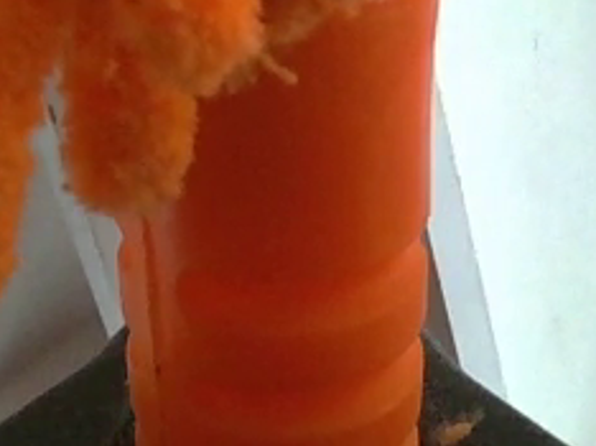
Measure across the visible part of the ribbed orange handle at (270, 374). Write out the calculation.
Real size ≈ 2.2 cm
Opposite edges: (132, 370), (422, 380)
Size in pixels = √((422 − 132)² + (380 − 370)²) = 290 px
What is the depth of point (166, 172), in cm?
5.6
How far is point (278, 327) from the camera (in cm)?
6.8
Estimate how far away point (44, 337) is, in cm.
44.0
